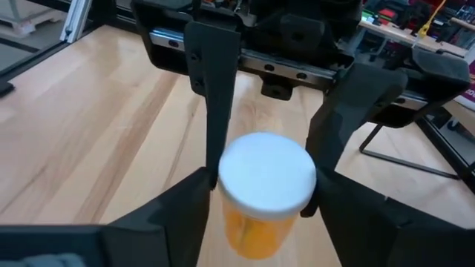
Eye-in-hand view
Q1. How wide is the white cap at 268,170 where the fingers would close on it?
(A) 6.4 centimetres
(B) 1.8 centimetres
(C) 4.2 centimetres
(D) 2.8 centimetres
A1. C

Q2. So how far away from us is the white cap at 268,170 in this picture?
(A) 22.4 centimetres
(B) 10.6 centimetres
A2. B

